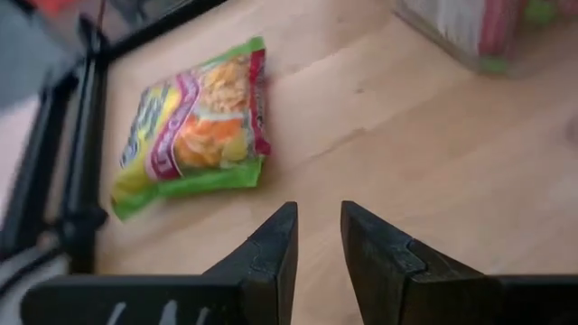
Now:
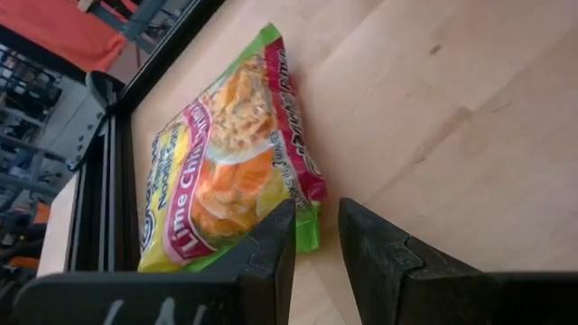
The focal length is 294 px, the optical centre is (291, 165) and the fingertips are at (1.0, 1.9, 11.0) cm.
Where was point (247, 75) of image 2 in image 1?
[234, 66]
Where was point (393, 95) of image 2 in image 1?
[326, 109]
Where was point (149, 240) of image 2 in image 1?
[132, 158]
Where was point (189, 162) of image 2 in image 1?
[178, 112]
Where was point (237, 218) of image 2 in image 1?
[207, 155]
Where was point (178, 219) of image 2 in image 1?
[162, 147]
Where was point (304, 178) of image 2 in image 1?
[259, 141]
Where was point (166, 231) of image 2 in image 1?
[150, 154]
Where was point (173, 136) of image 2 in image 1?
[165, 92]
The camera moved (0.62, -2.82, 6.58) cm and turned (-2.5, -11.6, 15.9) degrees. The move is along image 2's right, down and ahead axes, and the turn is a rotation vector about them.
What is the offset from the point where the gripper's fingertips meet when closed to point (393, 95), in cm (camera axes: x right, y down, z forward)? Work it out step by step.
Match in image 1: (326, 109)
Lens distortion: small
With the camera's turn undone = (326, 109) rotated by (2.5, 11.6, -15.9) degrees = (369, 77)
Shift in x = 369 - 393 = -24 px
Pixels from centre = 369 - 291 = 78 px
Depth = (focal length × move right - pixels from centre × move ahead) / shift = (294 × 0.62 - 78 × 6.58) / (-24) = (182.28 - 513.24) / (-24) = -330.96 / (-24) = 13.8 cm
Right of the camera = (x - centre x) × depth / focal length = (393 - 291) × 13.8 / 294 = 4.8 cm
Down from the camera = (y - centre y) × depth / focal length = (95 - 165) × 13.8 / 294 = -3.3 cm
Offset = (right, down, depth) - fingertips = (4.8, -3.3, 13.8) - (1.0, 1.9, 11.0) = (3.8, -5.2, 2.8) cm
If I closed now, would that point be between the fingertips? no
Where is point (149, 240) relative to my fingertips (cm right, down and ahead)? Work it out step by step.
Match in image 1: (132, 158)
Lens distortion: small
With the camera's turn undone = (132, 158) rotated by (2.5, 11.6, -15.9) degrees = (204, 179)
Shift in y = 179 - 240 = -61 px
Pixels from centre = 179 - 165 = 14 px
Depth = (focal length × move down - pixels from centre × move ahead) / shift = (294 × (-2.82) - 14 × 6.58) / (-61) = (-829.08 - 92.12) / (-61) = -921.2 / (-61) = 15.1 cm
Right of the camera = (x - centre x) × depth / focal length = (149 - 291) × 15.1 / 294 = -7.3 cm
Down from the camera = (y - centre y) × depth / focal length = (240 - 165) × 15.1 / 294 = 3.9 cm
Offset = (right, down, depth) - fingertips = (-7.3, 3.9, 15.1) - (1.0, 1.9, 11.0) = (-8.3, 2.0, 4.1) cm
If I closed now, would that point be between the fingertips? no
